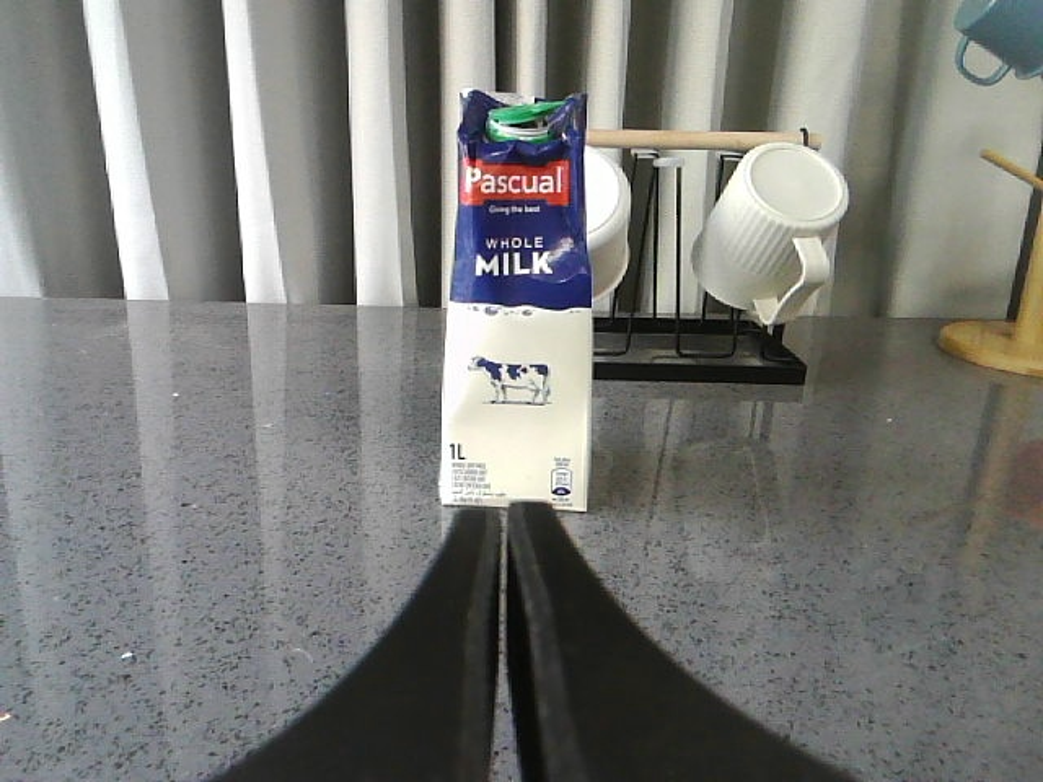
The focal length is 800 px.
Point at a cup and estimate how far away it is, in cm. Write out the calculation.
Location: (758, 253)
Endpoints: (736, 307), (817, 155)
Apparent span = sqrt((817 - 736)^2 + (307 - 155)^2) = 172 px
True span ≈ 11.8 cm
Depth = focal length * true span / apparent span = 800 * 11.8 / 172 = 54.9 cm
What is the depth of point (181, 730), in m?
0.267
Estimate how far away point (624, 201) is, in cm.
53.0
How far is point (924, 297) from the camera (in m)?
0.796
